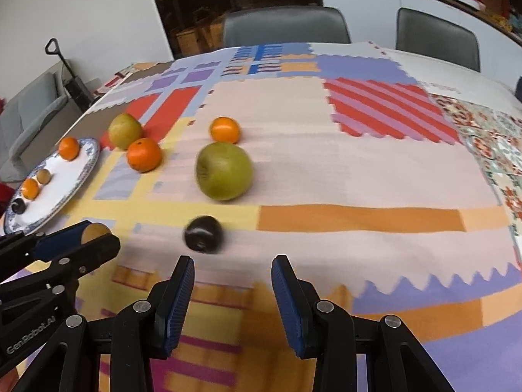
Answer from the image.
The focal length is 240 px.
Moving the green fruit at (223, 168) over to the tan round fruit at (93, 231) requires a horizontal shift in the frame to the left.
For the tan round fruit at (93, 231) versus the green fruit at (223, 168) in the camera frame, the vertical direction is down.
